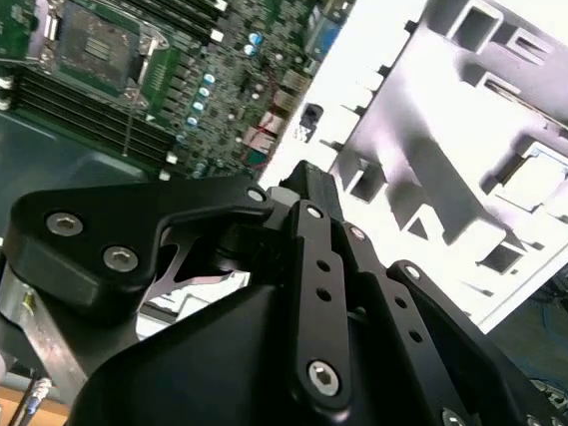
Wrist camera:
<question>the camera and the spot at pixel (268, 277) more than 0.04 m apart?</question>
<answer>Yes</answer>
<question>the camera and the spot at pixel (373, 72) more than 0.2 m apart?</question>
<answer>Yes</answer>
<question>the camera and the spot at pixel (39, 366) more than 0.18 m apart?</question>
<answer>No</answer>
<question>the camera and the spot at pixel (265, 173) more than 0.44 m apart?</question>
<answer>No</answer>
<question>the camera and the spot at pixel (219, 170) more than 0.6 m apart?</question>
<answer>No</answer>
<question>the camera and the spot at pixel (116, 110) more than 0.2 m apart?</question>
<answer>Yes</answer>
